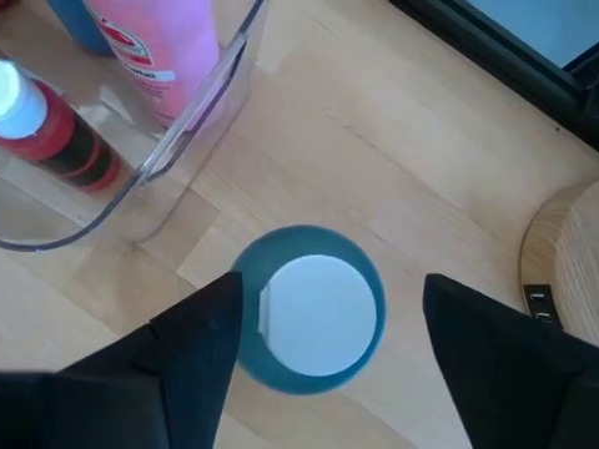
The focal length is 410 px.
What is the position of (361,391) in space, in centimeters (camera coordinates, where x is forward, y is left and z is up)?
(24.9, -3.8, -10.2)

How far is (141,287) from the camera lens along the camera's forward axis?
0.801 feet

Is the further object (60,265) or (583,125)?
(583,125)

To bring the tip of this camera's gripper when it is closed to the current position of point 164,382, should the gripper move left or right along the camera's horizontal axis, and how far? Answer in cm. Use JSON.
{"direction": "left", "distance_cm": 3.0}

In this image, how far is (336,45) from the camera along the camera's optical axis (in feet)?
0.924

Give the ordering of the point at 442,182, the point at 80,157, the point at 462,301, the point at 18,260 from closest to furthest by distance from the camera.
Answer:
the point at 462,301, the point at 80,157, the point at 18,260, the point at 442,182

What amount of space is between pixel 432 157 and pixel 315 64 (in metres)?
0.103

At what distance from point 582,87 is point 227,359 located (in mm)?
306

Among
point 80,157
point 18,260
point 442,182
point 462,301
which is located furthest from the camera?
point 442,182

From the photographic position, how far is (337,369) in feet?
0.325

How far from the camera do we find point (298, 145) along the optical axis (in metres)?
0.268

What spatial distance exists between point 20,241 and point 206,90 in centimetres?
16.3

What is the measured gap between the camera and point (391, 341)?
0.257 metres

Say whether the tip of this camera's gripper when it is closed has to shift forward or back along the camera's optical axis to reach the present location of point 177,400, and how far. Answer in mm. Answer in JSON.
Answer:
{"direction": "back", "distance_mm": 44}

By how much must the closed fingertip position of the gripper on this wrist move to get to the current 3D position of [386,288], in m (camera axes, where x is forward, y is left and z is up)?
(0.152, -0.045, -0.023)

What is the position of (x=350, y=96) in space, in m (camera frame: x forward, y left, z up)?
(0.277, -0.035, 0.088)

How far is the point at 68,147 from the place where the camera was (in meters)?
0.190

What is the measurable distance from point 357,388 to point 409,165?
0.487 feet

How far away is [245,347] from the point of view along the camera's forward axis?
0.109 m

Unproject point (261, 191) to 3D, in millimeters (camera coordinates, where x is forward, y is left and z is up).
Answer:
(261, 24, 21)

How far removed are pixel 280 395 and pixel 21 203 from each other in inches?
7.62

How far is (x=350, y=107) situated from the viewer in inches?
10.88

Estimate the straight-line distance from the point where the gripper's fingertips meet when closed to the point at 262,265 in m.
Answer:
0.022

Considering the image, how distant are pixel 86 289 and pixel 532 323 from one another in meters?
0.237

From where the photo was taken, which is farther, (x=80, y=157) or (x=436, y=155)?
(x=436, y=155)

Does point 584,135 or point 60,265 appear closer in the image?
point 60,265

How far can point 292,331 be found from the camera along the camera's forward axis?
98 millimetres
